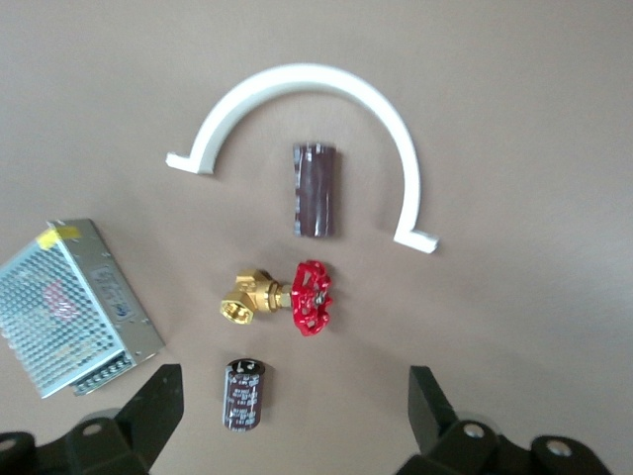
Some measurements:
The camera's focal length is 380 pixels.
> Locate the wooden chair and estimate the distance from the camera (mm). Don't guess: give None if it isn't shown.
None
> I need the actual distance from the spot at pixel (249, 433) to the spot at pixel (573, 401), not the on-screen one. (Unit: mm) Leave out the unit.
247
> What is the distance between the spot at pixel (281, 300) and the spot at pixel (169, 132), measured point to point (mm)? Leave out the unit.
161
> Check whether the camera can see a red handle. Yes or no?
Yes.
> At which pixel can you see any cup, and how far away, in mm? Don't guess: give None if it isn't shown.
None
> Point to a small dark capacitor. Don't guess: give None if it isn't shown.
(244, 395)
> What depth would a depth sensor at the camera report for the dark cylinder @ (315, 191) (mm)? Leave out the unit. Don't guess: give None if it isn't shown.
255
